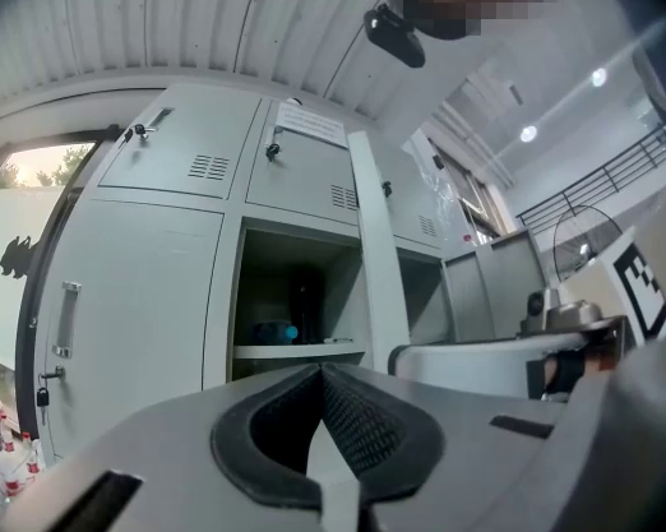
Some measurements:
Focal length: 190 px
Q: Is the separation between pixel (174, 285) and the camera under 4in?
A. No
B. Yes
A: A
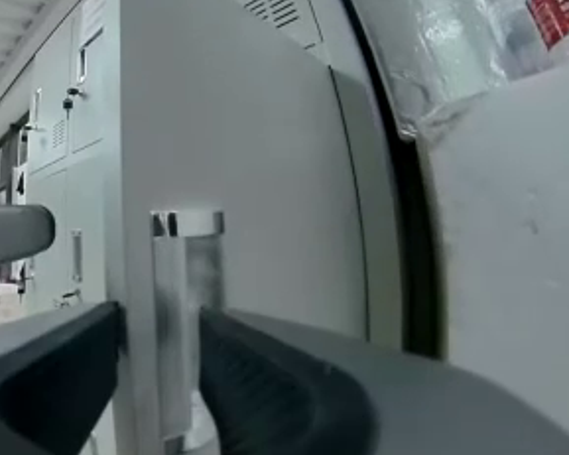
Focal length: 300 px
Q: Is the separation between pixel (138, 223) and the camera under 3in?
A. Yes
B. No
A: B
